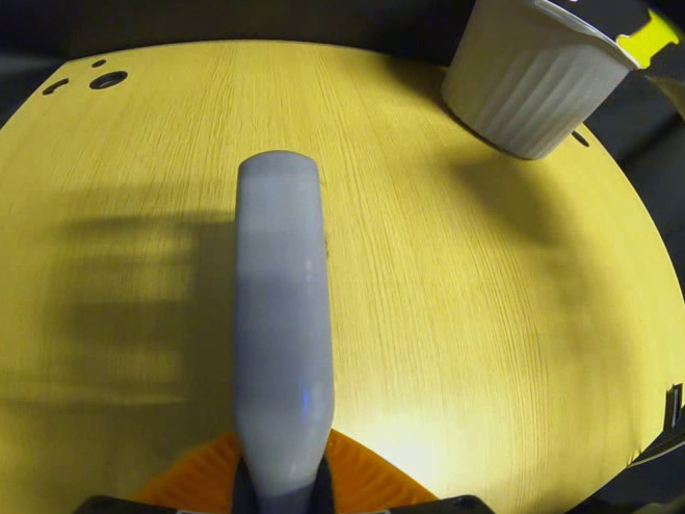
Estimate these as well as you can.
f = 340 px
Input: Between the point at (349, 359) and the small broom near (281, 315), which is nearer the lens?
Output: small broom near (281, 315)
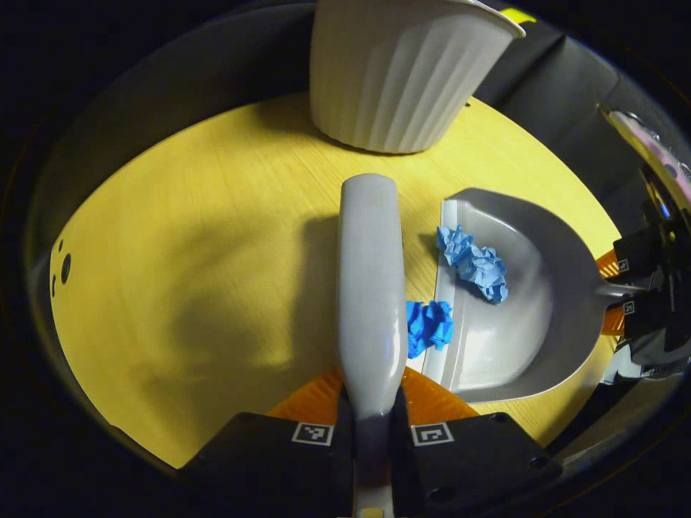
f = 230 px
Input: Between the point at (418, 275) and the point at (366, 238), which is nearer the lens?
Output: point at (366, 238)
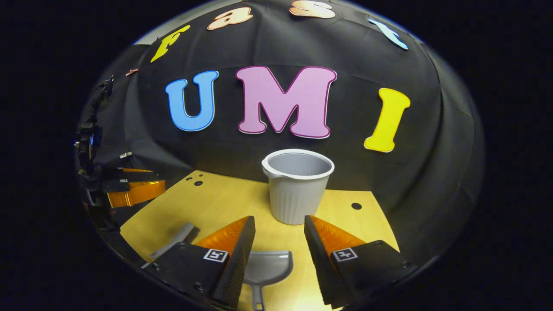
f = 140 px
Input: Between the desktop near (224, 203) and the point at (274, 225), which is nearer the lens?
Output: point at (274, 225)
